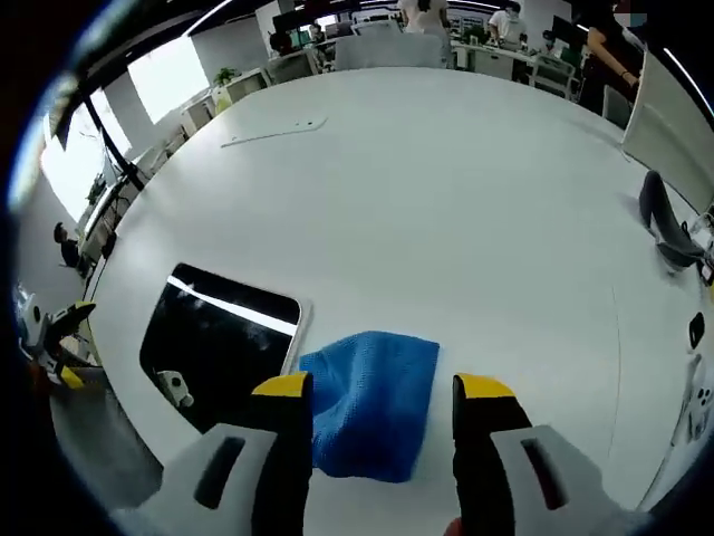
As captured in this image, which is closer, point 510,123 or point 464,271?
point 464,271

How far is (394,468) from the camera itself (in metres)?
0.11

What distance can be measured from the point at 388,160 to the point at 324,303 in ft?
0.69

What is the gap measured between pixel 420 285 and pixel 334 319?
0.250 ft

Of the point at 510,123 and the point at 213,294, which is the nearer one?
the point at 213,294

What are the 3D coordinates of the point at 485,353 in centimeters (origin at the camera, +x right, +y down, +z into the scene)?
(8.9, 6.3, 15.7)

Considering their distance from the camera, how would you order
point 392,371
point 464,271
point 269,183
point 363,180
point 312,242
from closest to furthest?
point 392,371 < point 464,271 < point 312,242 < point 363,180 < point 269,183

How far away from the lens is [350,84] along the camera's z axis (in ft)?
1.78

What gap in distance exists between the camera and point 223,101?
241.0 cm

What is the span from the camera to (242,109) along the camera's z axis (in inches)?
25.01

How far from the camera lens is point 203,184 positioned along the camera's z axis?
351 mm

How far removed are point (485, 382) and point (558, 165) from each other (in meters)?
0.39

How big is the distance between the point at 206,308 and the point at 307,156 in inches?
10.17

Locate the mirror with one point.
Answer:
(218,341)

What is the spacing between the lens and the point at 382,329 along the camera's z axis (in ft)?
0.58

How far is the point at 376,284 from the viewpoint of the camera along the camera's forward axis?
19.8cm

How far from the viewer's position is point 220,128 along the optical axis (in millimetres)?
559

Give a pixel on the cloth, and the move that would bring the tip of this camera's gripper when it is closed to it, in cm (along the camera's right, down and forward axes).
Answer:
(374, 396), offset (-0.9, 2.1, 0.0)

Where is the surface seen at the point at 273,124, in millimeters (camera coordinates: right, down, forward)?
(-227, -346, 439)
